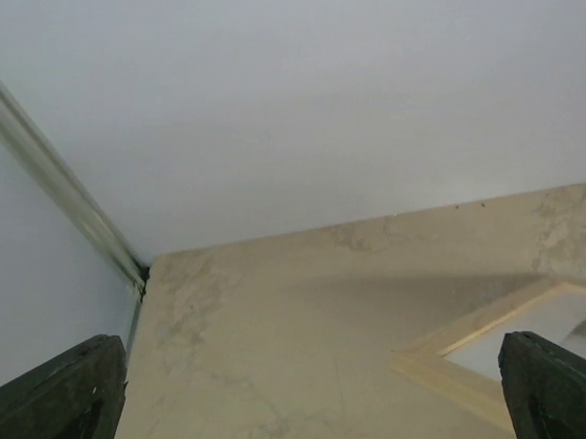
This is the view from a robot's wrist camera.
distance pixel (x=31, y=108) to pixel (x=87, y=303) (centimeters): 25
farther-by pixel (x=338, y=193) vs pixel (x=387, y=48) (centimeters): 16
pixel (x=473, y=68) distance to camera (centimeters): 45
pixel (x=48, y=327) observed depth (centimeters): 48
estimated 3D distance, pixel (x=387, y=48) to pixel (x=473, y=68) (centimeters): 11
